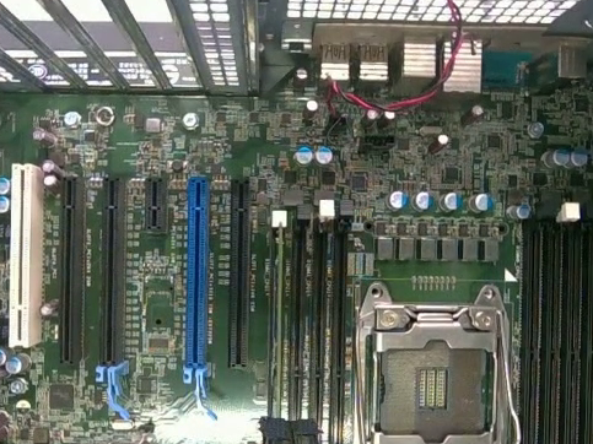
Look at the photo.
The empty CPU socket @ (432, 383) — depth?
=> About 23.7 cm.
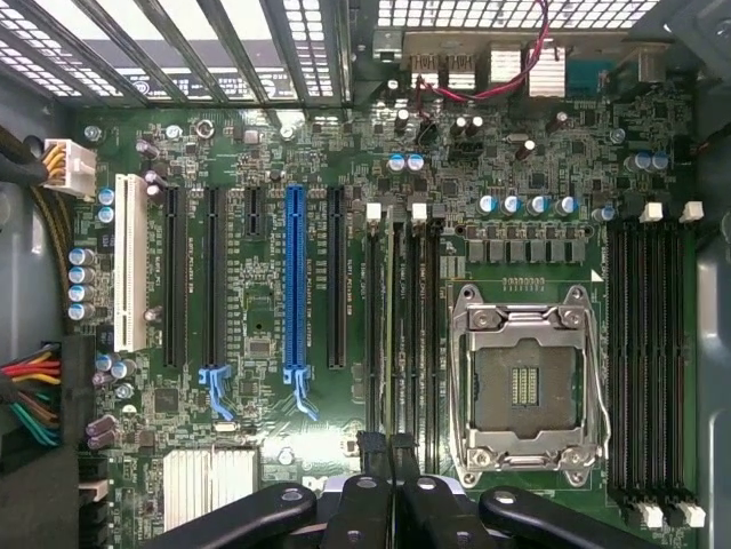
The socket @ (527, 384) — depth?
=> About 22.9 cm.
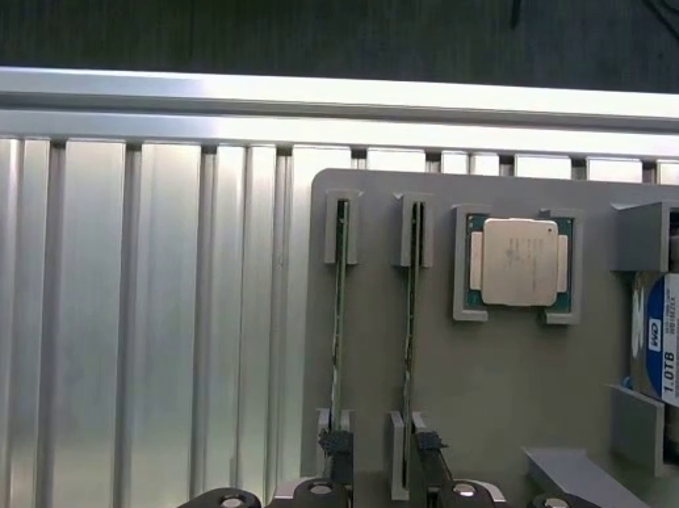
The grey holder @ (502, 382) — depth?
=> About 26.3 cm.
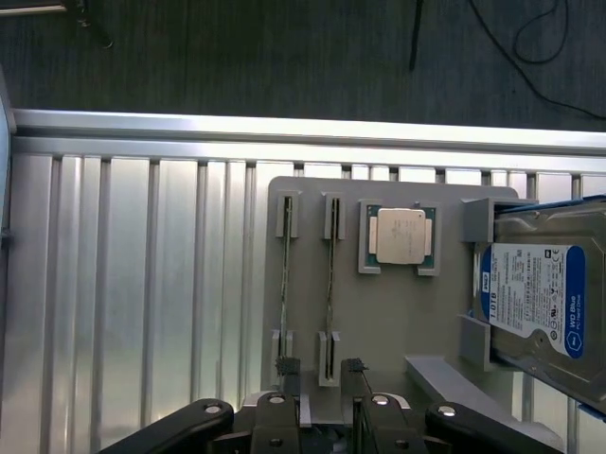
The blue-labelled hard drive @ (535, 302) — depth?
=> About 22.2 cm.
